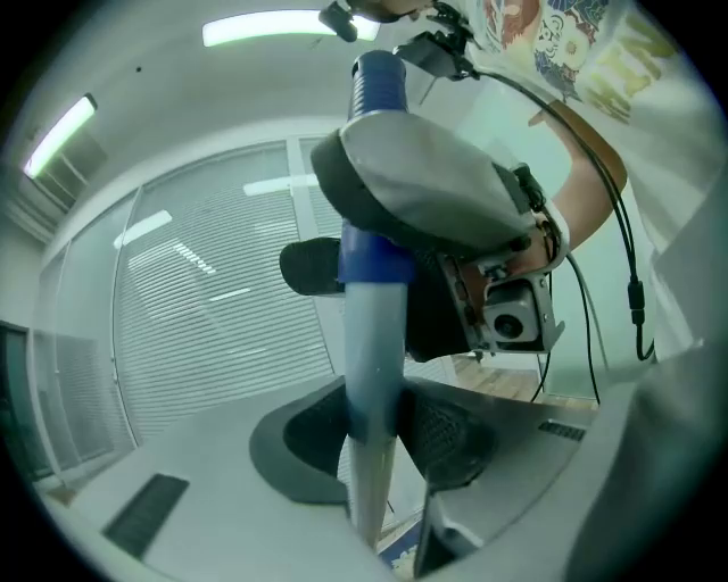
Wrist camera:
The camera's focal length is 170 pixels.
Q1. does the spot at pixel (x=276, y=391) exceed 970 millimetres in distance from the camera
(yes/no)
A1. no

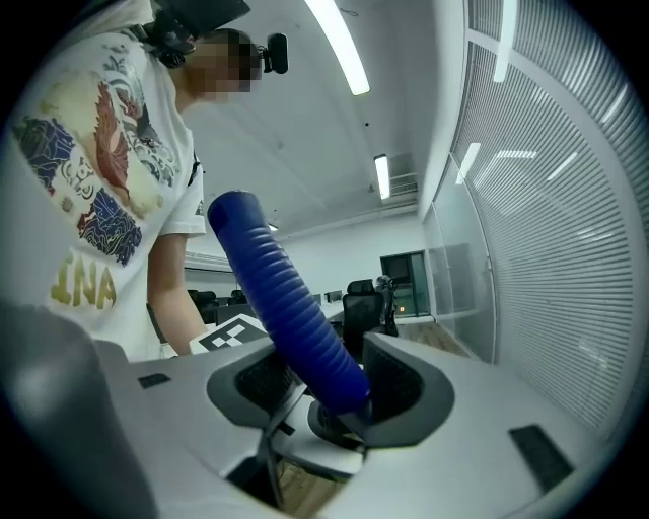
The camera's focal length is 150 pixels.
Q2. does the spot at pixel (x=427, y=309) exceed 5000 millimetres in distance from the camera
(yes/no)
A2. no

